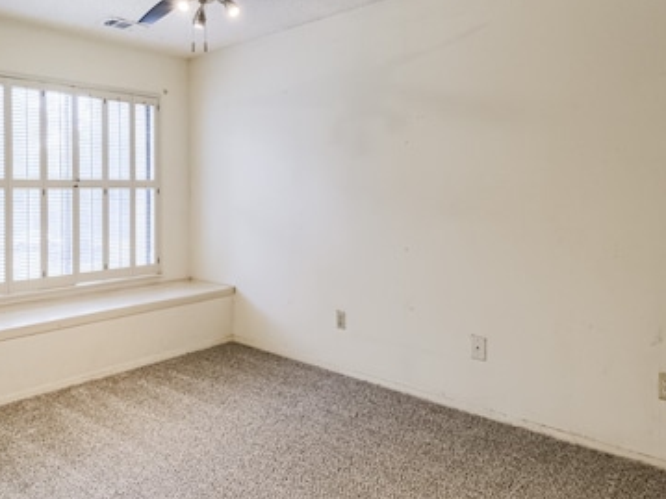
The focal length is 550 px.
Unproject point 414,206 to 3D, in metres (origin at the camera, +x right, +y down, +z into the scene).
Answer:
(0.47, -0.27, 3.40)

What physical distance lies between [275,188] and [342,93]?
34.5 inches

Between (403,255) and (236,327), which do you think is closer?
(403,255)

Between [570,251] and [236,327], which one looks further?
[236,327]

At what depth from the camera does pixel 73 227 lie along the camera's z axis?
384cm

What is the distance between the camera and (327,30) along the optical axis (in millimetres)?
3661

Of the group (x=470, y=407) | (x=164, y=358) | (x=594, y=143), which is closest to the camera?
(x=594, y=143)

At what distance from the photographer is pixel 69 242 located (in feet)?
12.6

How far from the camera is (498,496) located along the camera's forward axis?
2467 millimetres

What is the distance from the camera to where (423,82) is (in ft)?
10.8

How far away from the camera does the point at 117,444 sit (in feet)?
8.71

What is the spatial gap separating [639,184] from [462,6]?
50.8 inches

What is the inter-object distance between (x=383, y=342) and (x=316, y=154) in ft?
4.33

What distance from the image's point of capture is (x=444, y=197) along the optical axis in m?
3.28

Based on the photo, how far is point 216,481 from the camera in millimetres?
2401

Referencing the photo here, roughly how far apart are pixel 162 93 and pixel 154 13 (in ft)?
6.45

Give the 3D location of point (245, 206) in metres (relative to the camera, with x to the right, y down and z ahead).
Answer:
(-0.70, -0.34, 4.29)

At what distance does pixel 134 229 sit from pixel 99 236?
32 cm

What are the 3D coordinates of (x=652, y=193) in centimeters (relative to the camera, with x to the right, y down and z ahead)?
(139, -26, 269)

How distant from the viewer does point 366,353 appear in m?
3.71

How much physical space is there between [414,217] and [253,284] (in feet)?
4.93

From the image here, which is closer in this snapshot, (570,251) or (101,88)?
(570,251)

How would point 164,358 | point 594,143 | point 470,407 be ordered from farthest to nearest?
point 164,358 > point 470,407 > point 594,143
